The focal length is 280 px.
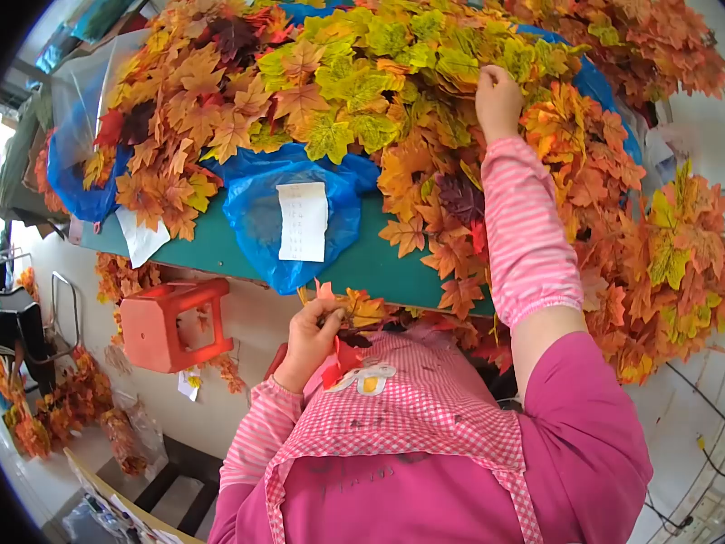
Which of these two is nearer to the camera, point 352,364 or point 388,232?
point 352,364

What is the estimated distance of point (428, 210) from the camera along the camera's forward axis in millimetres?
480

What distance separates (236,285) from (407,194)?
3.509ft

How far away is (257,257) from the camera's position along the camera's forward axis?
1.661ft

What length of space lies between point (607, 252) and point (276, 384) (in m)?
0.551

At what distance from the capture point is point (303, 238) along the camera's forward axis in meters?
0.492

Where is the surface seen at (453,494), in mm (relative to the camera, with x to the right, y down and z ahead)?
(58, 151, 136)

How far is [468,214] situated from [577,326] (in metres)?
0.280

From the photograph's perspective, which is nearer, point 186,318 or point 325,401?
point 325,401

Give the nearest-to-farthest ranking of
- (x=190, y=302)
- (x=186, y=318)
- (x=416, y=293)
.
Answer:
(x=416, y=293) < (x=190, y=302) < (x=186, y=318)

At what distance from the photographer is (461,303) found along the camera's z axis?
1.687ft

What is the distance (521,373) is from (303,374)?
0.278 meters

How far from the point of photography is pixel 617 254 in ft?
1.236

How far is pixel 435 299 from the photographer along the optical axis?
519mm

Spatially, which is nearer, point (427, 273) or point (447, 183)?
point (447, 183)

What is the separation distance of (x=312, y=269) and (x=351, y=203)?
14.1 centimetres

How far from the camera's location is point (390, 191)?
46.1 cm

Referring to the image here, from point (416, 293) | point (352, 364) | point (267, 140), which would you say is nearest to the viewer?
point (352, 364)

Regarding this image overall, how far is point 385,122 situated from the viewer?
421mm

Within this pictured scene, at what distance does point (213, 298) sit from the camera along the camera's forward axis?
1073 mm

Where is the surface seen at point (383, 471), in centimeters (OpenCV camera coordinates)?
(1.3, 15.5, 17.8)

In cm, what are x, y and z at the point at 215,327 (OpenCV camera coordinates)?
(-66.4, 24.5, 111.5)

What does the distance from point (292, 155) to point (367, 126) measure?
0.454 feet
